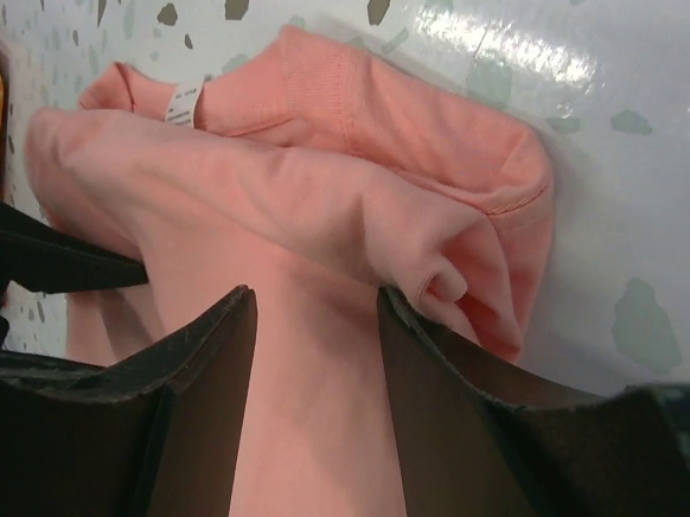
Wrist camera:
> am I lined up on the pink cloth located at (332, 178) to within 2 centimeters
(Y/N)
N
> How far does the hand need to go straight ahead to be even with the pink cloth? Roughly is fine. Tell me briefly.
Roughly 2 centimeters ahead of the tips.
